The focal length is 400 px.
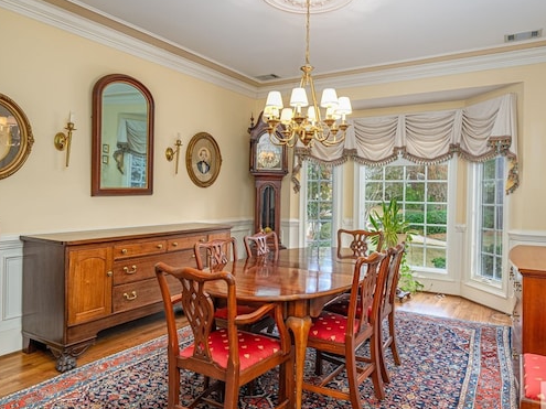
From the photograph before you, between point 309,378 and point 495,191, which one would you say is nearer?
point 309,378

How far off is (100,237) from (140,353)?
95 cm

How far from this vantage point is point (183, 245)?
12.8ft

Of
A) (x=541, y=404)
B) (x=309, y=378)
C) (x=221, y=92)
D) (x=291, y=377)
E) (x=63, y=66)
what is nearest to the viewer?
(x=541, y=404)

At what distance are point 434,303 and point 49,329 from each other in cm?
378

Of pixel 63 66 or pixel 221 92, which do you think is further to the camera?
pixel 221 92

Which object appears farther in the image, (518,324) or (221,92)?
(221,92)

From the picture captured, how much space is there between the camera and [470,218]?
15.3ft

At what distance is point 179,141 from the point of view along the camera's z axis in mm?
4517

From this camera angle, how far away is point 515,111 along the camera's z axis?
3.92 meters

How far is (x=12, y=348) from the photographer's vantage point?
3287 millimetres

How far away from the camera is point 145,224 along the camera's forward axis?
420 centimetres

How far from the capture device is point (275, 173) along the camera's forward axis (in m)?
5.29

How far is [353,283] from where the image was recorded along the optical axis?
2.17 metres

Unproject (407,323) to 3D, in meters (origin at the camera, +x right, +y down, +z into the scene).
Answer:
(1.29, 1.14, 3.79)

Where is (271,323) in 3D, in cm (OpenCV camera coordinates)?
(0, 90, 309)

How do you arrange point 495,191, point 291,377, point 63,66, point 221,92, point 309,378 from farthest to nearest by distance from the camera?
point 221,92, point 495,191, point 63,66, point 309,378, point 291,377

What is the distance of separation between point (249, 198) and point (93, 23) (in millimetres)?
2847

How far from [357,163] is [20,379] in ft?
13.7

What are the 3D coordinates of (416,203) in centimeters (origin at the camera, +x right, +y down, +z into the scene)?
(188, -2, 514)

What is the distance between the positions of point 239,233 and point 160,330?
1946 millimetres

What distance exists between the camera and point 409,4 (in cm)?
299

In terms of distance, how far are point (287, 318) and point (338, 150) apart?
3.46 metres
